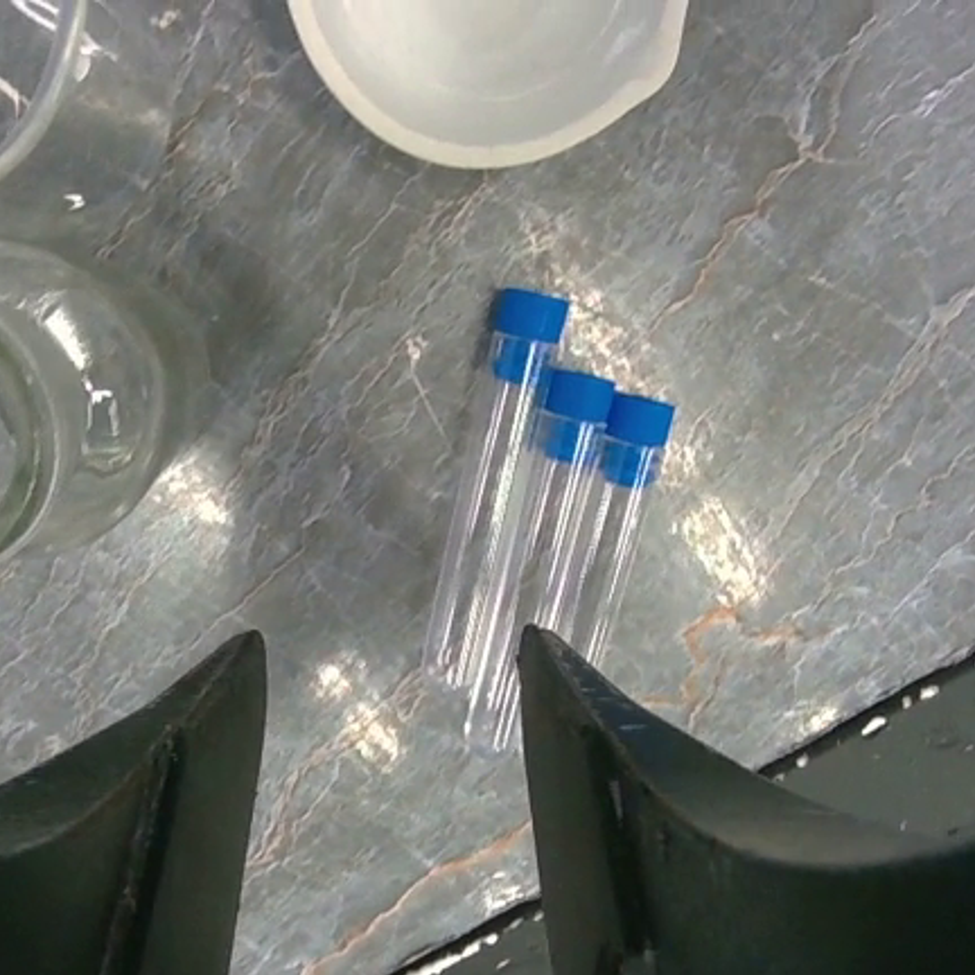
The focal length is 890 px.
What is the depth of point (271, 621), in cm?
18.9
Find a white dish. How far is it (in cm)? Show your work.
Pixel: (475, 84)
Opposite edges: (328, 84), (662, 84)
Size in the image = 662 - 328 = 334 px
Physical size ≈ 5.5 cm
Distance = focal length * physical size / size in the image = 890 * 5.5 / 334 = 14.7 cm
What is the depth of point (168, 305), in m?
0.171
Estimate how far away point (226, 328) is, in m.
0.172
